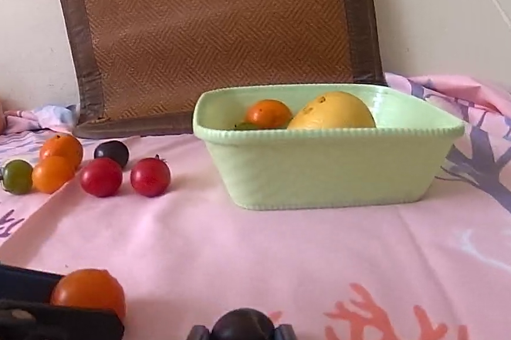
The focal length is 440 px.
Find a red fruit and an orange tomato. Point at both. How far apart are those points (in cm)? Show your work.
Red fruit: pixel (101, 177), depth ≈ 30.1 cm
Orange tomato: pixel (88, 289), depth ≈ 17.0 cm
Difference across the image ≈ 7.2 cm
Depth difference = 30.1 - 17.0 = 13.1 cm
Distance = sqrt(difference across the image^2 + depth difference^2) = sqrt(7.2^2 + 13.1^2) = 14.9 cm
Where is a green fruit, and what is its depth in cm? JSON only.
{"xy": [13, 177], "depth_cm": 31.9}
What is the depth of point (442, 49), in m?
0.482
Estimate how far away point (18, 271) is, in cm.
17.5
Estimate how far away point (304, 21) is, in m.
0.469
